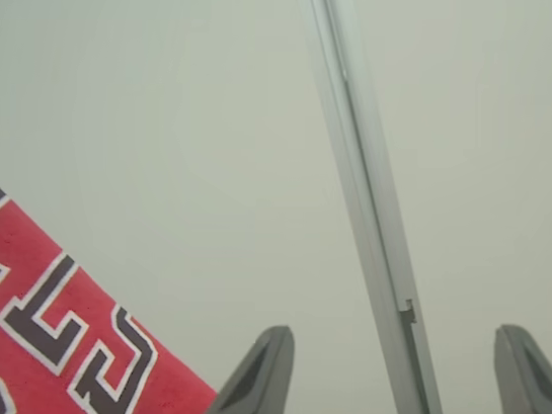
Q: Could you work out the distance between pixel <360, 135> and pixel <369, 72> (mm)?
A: 79 mm
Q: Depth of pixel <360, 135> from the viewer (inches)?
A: 27.4 in
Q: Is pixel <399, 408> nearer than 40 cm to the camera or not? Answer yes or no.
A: No
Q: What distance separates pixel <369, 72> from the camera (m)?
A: 0.679 m
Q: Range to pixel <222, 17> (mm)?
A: 754 mm
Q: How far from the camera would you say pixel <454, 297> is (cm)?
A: 63.0 cm
